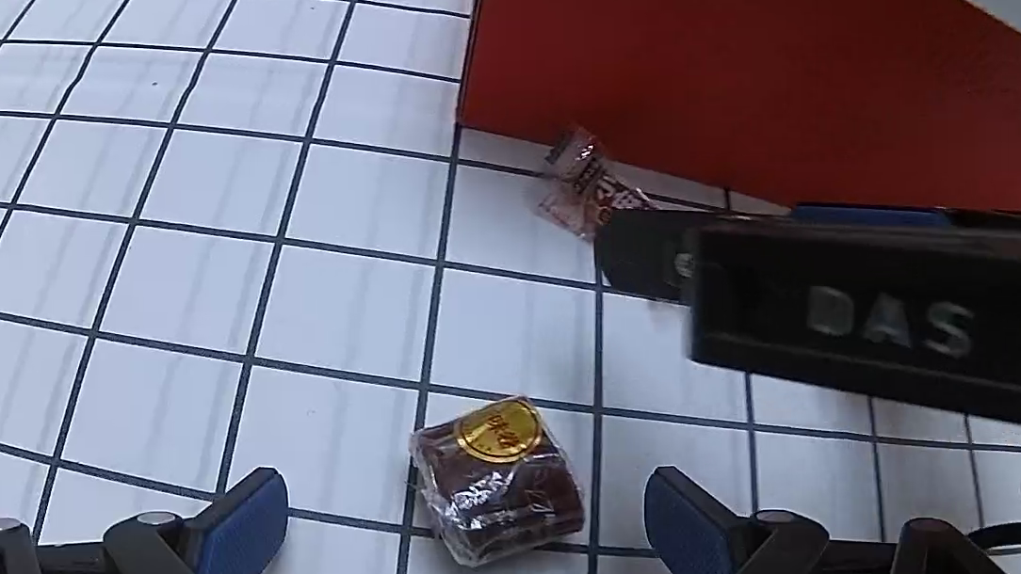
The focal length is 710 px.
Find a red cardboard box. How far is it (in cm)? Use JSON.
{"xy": [757, 59], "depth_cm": 17.9}
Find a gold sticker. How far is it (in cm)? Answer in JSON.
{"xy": [502, 432], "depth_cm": 15.3}
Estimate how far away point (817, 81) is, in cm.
17.9
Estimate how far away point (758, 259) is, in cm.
10.0
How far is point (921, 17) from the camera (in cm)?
14.7
